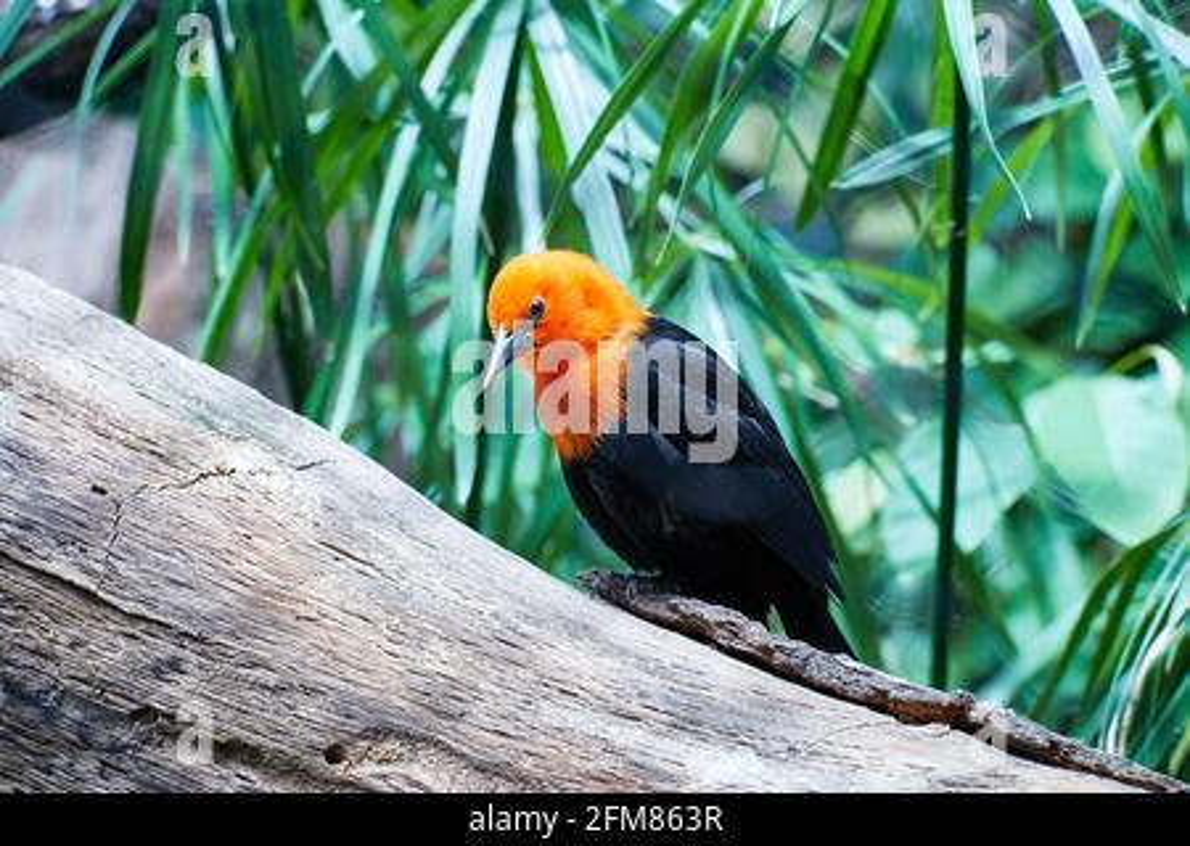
the point at x=33, y=588 vs the plant stem at x=953, y=387 closest ... point at x=33, y=588
the plant stem at x=953, y=387 to the green leaf at x=731, y=112 straight line (mm) ... 198
the bird z-depth (mm) ... 1168
depth at the green leaf at x=731, y=112 (mm) ... 1155
